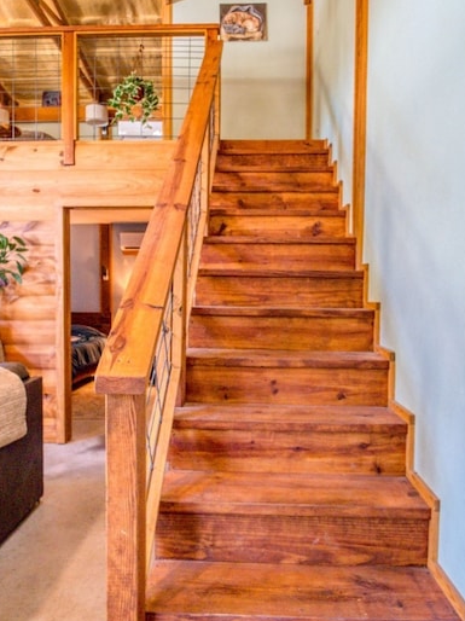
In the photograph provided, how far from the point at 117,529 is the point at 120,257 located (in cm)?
770

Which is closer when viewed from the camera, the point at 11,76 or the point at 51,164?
the point at 51,164

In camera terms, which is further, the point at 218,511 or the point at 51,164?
the point at 51,164

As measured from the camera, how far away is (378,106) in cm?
231

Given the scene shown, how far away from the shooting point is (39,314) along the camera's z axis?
4.03m

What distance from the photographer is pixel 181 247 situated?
1783 millimetres

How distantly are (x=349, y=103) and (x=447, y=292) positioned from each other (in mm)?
1989

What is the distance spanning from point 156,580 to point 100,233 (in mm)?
7565

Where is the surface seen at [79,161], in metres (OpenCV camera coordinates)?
(-1.18, -1.15, 3.88)

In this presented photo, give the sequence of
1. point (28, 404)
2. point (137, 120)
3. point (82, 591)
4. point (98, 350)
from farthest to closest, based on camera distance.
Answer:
point (98, 350) > point (137, 120) > point (28, 404) > point (82, 591)

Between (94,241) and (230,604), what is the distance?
776 cm

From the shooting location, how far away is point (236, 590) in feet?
4.80

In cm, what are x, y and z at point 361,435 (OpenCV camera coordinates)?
(47, 45, 186)

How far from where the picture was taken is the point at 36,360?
4.03 metres

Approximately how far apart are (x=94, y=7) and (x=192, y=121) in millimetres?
4893

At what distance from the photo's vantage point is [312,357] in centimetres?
219

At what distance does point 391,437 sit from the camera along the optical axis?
72.7 inches

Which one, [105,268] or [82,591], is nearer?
[82,591]

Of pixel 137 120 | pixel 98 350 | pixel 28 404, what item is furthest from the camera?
pixel 98 350

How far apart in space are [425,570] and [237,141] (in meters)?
3.24

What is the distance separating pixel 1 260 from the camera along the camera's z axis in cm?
390

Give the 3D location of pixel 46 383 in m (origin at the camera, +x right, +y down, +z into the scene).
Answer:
(-1.47, 0.57, 4.01)

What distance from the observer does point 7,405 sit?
2356 millimetres
